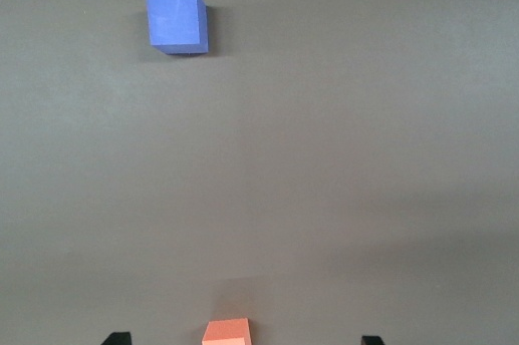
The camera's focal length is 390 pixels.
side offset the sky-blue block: 10.2cm left
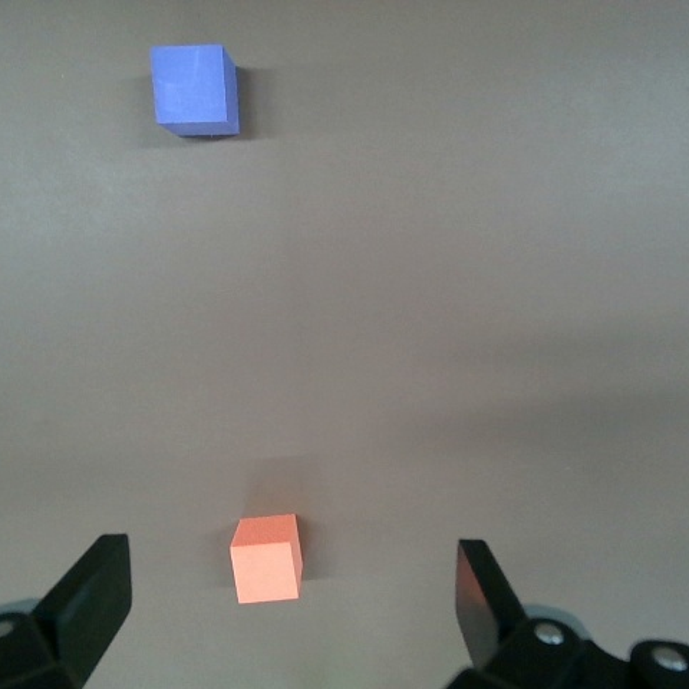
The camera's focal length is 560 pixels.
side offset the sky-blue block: 10.2cm left
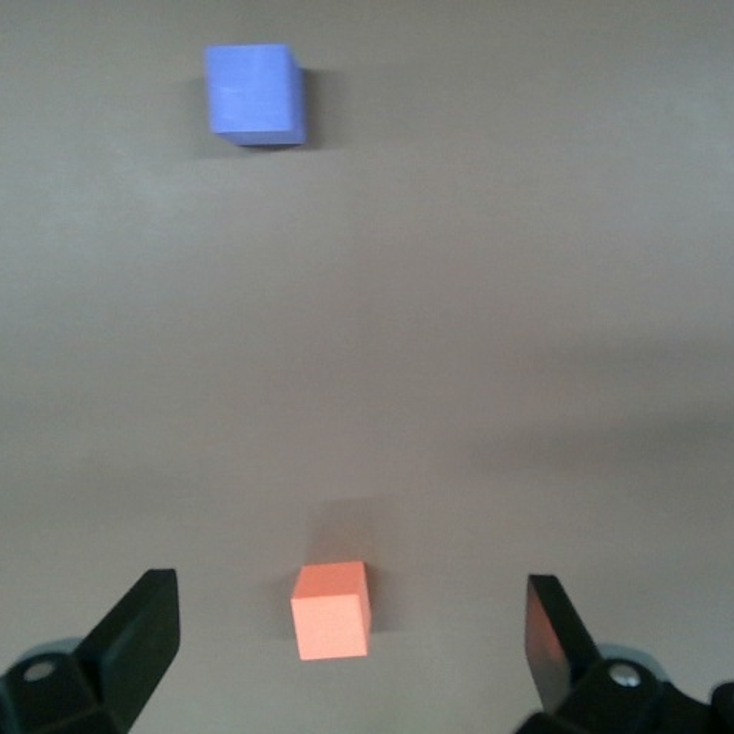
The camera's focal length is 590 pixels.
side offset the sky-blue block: 9.0cm left
